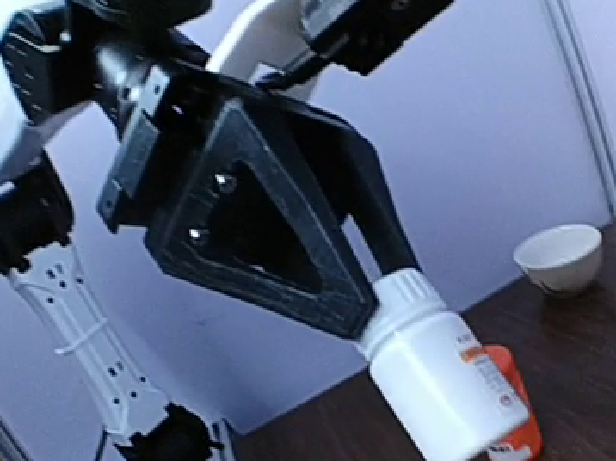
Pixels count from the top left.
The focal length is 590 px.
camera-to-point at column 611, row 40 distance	75.5 centimetres
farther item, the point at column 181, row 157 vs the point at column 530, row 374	the point at column 530, row 374
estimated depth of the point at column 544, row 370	58.4 centimetres
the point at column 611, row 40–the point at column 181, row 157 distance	78.6 centimetres
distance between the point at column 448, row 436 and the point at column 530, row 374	49.1 centimetres
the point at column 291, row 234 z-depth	19.0 centimetres
